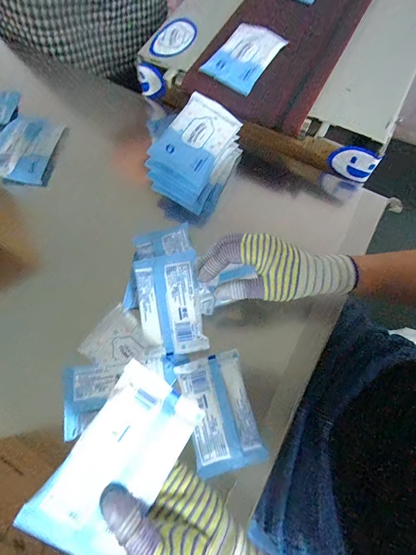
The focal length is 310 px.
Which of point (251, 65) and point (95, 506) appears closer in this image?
point (95, 506)

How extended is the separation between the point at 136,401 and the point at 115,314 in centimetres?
19.7

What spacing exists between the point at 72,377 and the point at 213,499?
0.242m

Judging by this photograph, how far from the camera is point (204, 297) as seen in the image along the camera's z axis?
416 millimetres

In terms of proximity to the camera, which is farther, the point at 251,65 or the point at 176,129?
the point at 251,65

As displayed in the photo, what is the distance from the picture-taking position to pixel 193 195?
464mm

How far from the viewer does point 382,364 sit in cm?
43.1

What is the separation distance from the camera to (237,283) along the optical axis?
34.8 cm

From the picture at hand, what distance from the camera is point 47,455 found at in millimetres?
406

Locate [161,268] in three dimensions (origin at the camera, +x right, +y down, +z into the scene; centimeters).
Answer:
(-6.2, -1.3, 41.5)

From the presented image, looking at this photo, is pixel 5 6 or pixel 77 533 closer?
pixel 77 533

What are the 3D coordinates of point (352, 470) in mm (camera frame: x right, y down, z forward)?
(181, 241, 391)

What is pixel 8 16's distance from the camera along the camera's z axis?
0.660m

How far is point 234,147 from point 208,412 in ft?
1.336

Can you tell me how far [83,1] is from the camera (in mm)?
685

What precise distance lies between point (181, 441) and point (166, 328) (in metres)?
0.155

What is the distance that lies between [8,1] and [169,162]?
56.1 cm

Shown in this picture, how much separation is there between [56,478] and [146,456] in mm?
69

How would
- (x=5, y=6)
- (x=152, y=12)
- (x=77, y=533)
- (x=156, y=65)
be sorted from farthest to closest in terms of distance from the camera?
(x=152, y=12)
(x=5, y=6)
(x=156, y=65)
(x=77, y=533)

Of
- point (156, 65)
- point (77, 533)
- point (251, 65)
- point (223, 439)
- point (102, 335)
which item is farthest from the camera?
point (156, 65)

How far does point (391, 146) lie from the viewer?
5.810ft

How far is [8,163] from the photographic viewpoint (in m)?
0.522

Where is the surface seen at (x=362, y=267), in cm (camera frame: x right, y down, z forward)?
(19.3, -1.2, 39.0)
